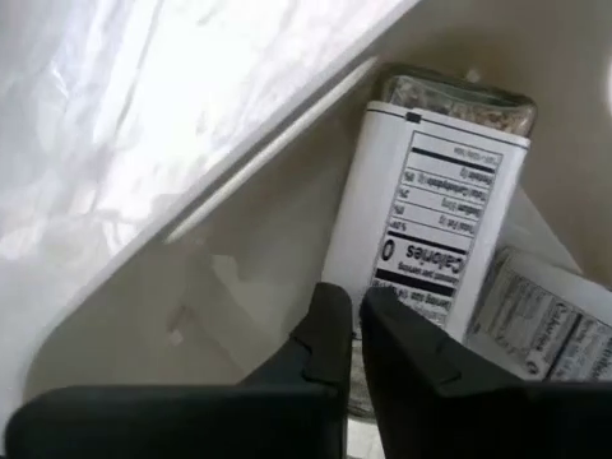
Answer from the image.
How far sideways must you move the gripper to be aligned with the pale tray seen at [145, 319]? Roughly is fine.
0.07 metres left.
